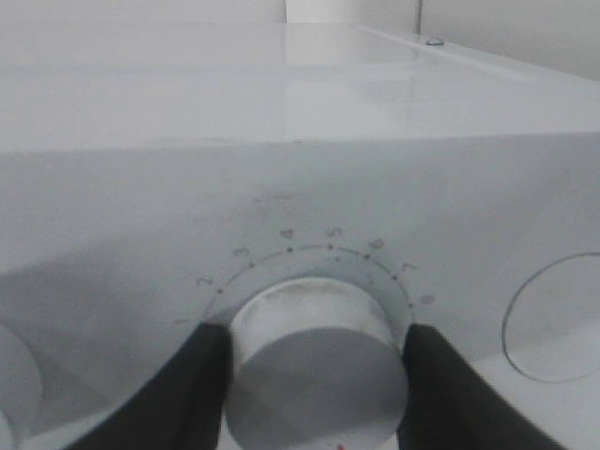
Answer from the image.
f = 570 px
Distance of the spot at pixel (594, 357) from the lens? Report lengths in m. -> 0.136 metres.
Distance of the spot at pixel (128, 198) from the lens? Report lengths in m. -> 0.108 metres.
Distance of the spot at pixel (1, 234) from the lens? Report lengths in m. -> 0.107 metres.
